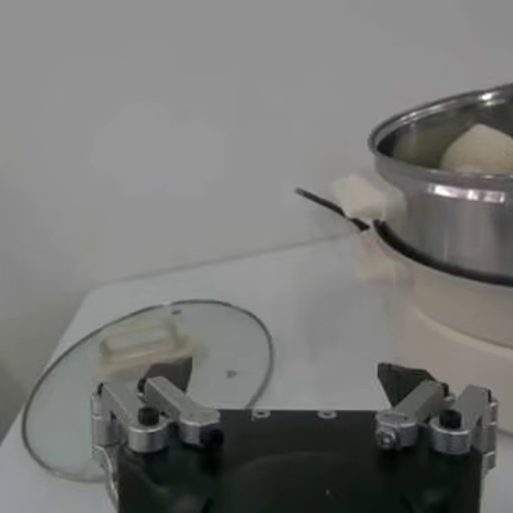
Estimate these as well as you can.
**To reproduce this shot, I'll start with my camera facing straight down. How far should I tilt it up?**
63°

